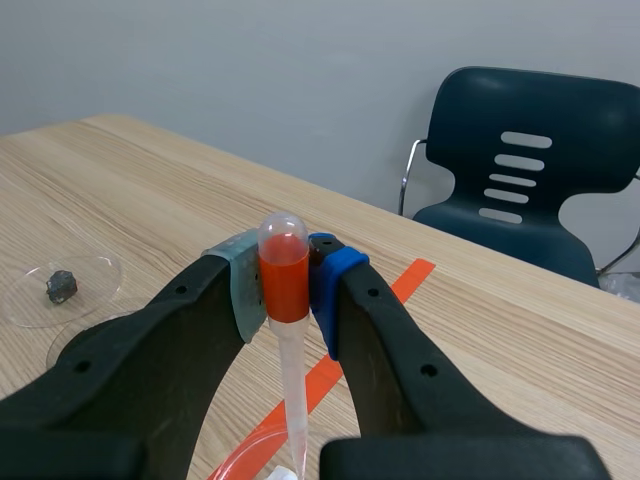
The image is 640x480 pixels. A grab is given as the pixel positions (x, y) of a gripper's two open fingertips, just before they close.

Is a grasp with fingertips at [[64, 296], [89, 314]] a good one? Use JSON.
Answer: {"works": false, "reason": "finger_hits_object"}

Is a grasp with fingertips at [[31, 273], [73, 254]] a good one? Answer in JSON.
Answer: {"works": false, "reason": "misses"}

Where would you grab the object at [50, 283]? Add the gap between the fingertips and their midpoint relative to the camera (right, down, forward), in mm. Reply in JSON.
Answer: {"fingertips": [[40, 303], [84, 280]], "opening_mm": 37, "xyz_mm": [-223, 46, 328]}

